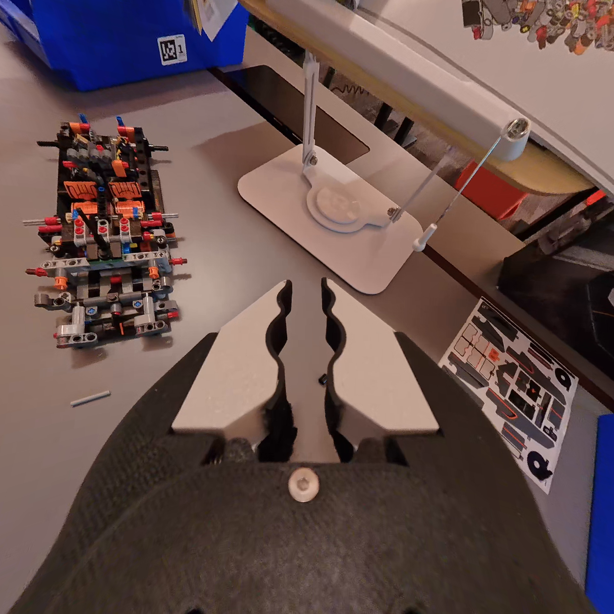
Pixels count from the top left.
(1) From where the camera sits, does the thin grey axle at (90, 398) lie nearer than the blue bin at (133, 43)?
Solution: yes
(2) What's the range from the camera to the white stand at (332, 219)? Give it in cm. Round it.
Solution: 32 cm
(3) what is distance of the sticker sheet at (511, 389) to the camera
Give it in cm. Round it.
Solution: 29 cm
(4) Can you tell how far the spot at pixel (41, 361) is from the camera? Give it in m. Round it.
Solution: 0.20 m
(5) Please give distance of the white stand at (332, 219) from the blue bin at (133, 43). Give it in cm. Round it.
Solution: 33 cm
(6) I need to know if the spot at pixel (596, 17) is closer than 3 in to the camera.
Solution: no
